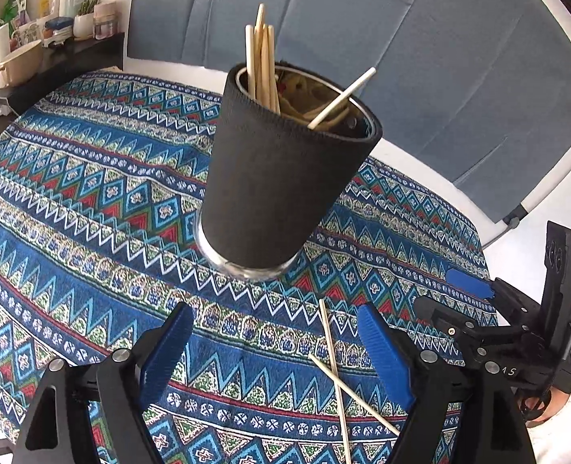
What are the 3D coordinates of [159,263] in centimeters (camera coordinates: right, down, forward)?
(-11.9, 2.9, 21.3)

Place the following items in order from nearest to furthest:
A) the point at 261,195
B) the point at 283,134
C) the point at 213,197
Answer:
the point at 283,134
the point at 261,195
the point at 213,197

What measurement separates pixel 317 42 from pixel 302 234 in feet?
1.37

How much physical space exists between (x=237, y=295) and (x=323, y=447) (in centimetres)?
17.3

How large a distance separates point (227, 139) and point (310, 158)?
0.168ft

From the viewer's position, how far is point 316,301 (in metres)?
0.25

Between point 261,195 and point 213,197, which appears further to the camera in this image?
point 213,197

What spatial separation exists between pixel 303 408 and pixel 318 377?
34 mm

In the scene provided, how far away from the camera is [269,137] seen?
0.403 ft

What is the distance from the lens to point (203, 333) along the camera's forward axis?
0.19m

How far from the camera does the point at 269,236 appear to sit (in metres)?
0.19

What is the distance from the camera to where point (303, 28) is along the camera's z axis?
363 mm

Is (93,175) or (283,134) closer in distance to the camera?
(283,134)

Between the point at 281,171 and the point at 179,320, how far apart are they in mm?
94

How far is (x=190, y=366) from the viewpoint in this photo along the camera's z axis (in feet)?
0.57

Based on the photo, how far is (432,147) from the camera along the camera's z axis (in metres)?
0.50

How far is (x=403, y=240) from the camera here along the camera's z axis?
36.0 cm

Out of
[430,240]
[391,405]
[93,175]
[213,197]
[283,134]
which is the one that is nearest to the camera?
[283,134]

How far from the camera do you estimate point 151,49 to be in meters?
0.42

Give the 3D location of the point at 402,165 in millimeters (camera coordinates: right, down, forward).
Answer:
(283, -160, 539)

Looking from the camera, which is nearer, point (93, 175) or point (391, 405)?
point (391, 405)

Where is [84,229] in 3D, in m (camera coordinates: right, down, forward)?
(-0.208, -0.004, 0.197)

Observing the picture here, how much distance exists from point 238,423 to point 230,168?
199mm
